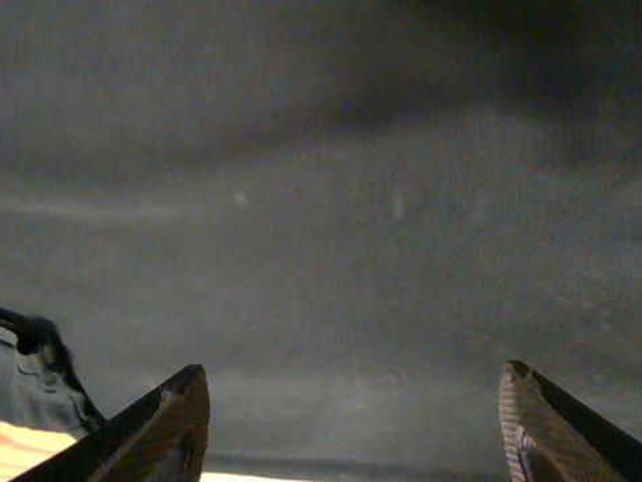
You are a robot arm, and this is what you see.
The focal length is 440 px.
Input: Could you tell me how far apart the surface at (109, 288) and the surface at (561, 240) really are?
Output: Roughly 213 millimetres
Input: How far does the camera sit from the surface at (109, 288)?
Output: Roughly 233 millimetres
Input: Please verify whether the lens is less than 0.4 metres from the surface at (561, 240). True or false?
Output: True
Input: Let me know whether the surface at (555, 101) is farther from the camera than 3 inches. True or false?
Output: True
